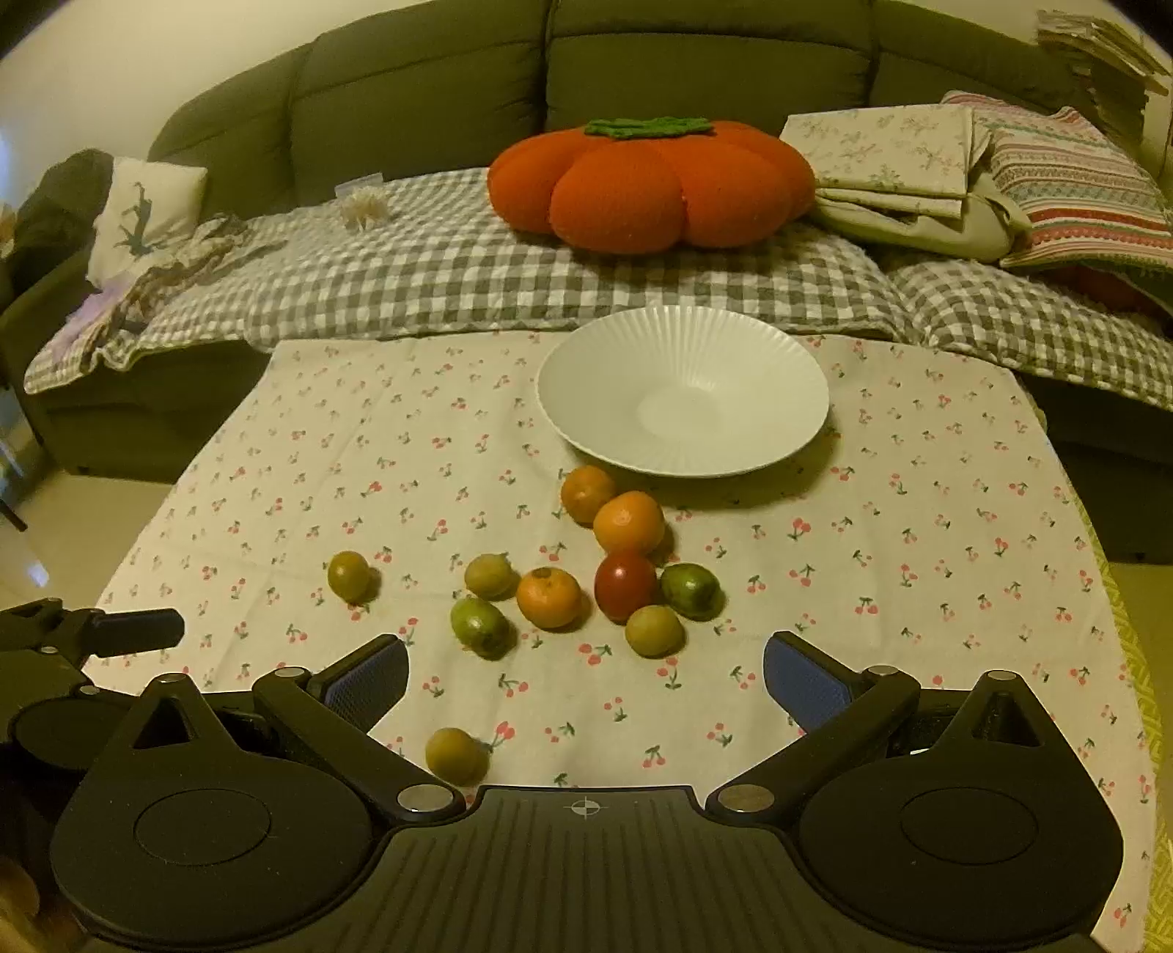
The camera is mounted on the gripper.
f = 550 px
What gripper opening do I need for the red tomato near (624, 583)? 3.6 centimetres or so.
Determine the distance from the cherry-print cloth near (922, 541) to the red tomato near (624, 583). About 20.3 centimetres apart.
